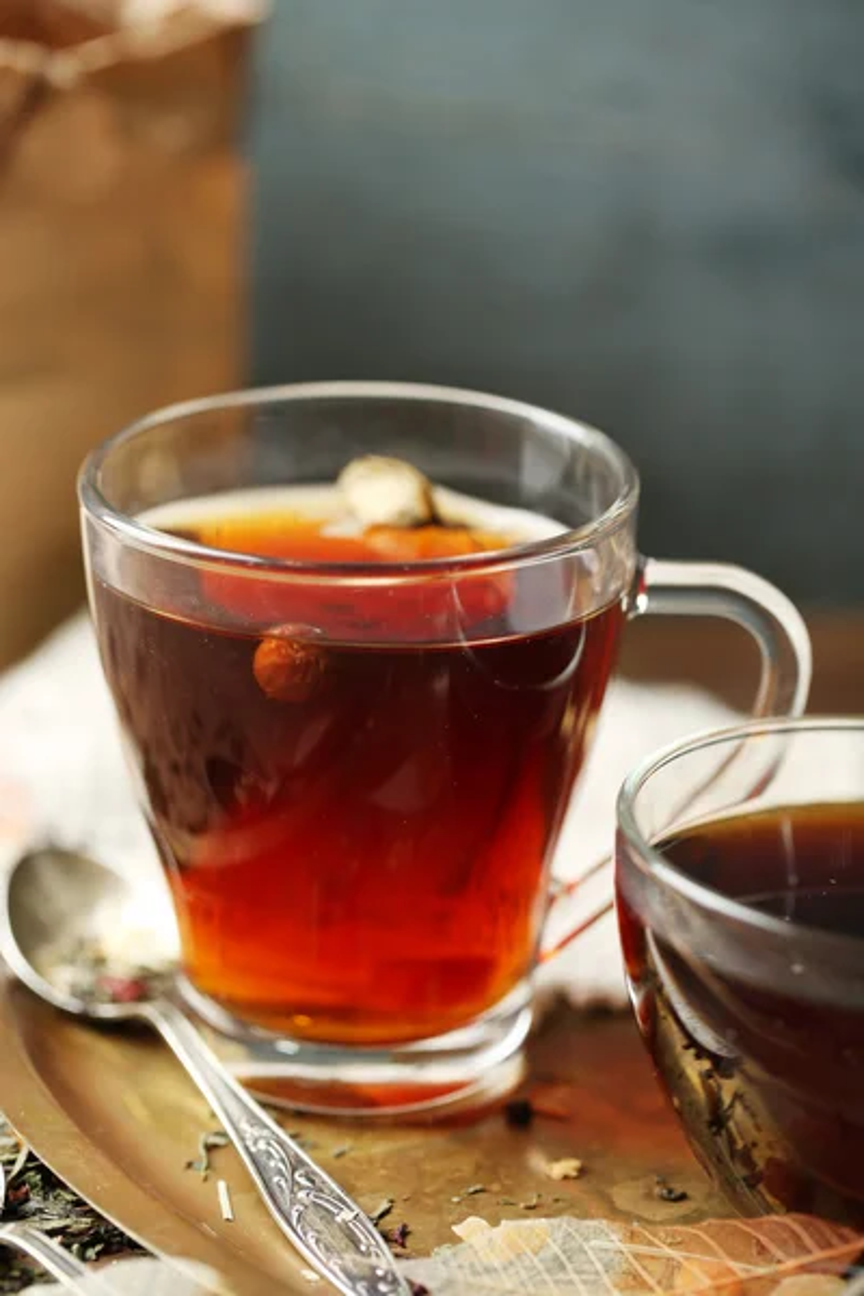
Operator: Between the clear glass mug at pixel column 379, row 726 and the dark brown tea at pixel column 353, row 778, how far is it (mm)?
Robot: Around 9 mm
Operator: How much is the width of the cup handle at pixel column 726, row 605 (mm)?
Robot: Around 29 mm
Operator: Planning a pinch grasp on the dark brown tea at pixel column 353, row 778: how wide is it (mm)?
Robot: Around 65 mm
